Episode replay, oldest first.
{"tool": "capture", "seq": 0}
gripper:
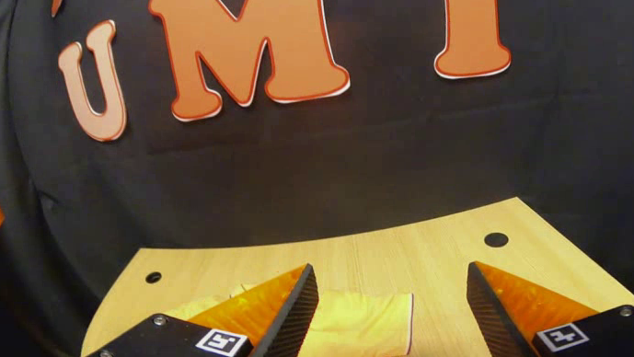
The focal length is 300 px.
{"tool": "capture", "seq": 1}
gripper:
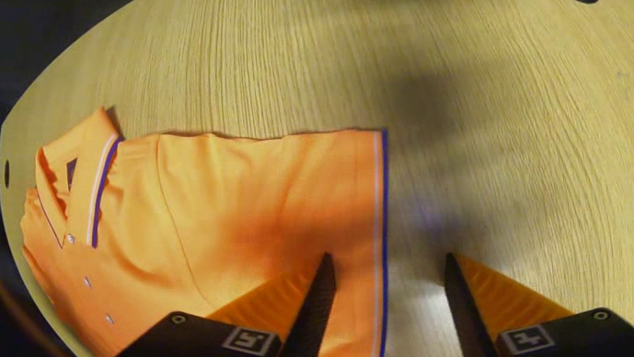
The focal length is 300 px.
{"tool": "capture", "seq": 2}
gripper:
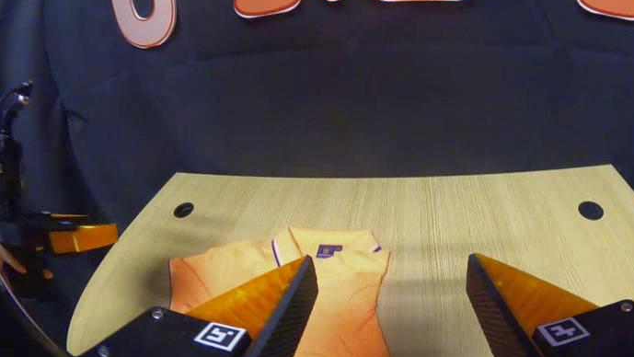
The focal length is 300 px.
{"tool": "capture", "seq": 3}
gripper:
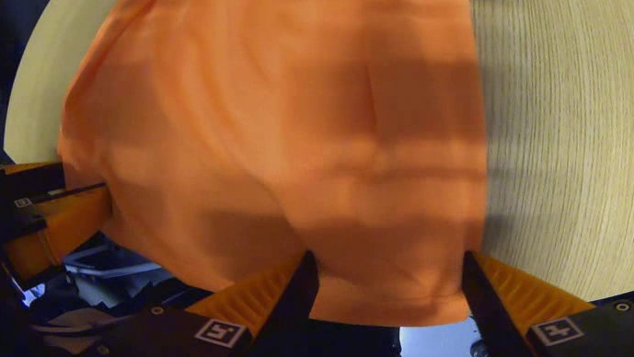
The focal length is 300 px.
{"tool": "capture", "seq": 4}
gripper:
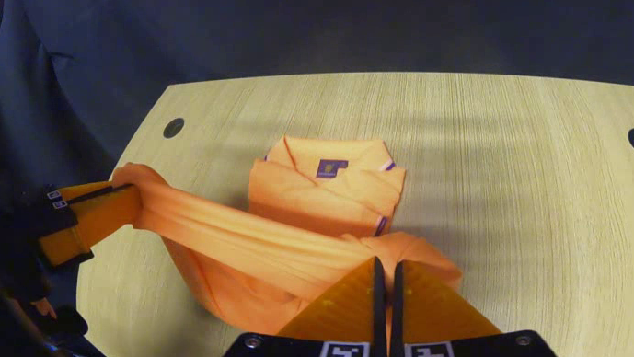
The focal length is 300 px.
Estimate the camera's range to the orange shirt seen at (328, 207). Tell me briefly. Looks like 36.5 cm.
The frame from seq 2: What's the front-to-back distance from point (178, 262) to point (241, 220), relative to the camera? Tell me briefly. Close to 9.2 cm.
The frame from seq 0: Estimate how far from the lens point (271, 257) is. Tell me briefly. It's roughly 69.4 cm from the lens.
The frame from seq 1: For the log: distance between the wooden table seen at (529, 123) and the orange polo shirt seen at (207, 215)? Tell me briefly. That's roughly 19.1 cm.
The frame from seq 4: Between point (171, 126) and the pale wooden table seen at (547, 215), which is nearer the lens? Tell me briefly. The pale wooden table seen at (547, 215), by the look of it.
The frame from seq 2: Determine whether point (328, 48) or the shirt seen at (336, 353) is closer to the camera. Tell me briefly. It's the shirt seen at (336, 353).
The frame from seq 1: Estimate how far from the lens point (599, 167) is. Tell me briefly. Around 11.0 cm.
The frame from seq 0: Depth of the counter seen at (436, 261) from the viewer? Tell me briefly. Roughly 53.2 cm.
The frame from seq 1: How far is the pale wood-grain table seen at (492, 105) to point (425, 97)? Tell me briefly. Roughly 3.8 cm in a straight line.
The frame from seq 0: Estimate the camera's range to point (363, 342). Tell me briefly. It's 40.0 cm away.
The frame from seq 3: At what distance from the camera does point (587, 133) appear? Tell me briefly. Roughly 11.0 cm.
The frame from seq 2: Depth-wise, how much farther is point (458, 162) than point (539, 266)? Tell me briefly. Roughly 20.1 cm.
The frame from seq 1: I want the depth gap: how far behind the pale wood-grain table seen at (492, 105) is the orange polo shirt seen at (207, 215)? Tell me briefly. It's 3.5 cm farther away.
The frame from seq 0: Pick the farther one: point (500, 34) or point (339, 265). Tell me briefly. Point (339, 265) is further.
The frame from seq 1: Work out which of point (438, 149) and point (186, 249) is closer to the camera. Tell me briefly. Looks like point (438, 149).
